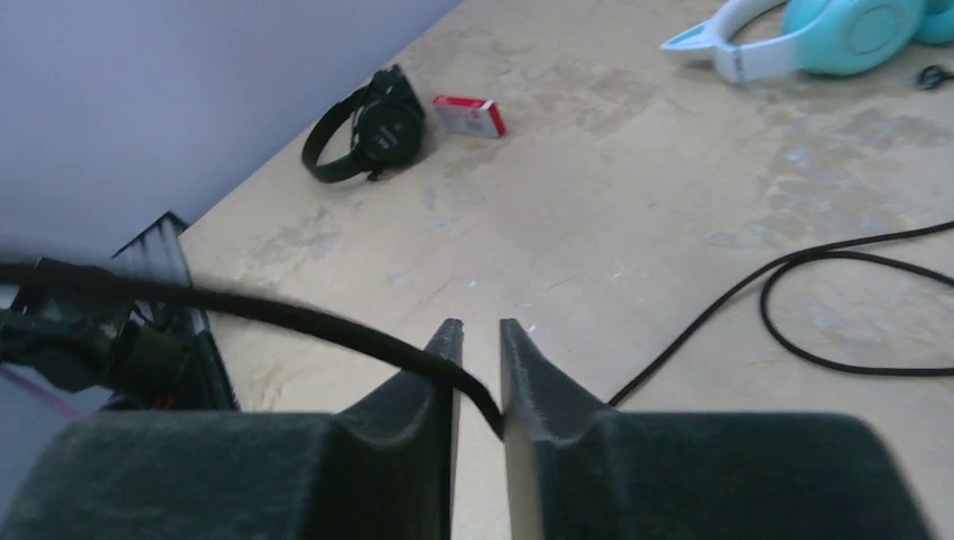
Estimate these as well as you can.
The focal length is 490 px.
**Question:** Would the headset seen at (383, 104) come within reach after the fingertips travel 35 inches straight toward it?
Options: No | Yes
**Answer:** Yes

**Question:** If the gripper's fingertips can go 30 inches, is the small red-and-white box seen at (468, 115) close enough to reach in a straight line?
Options: No | Yes
**Answer:** Yes

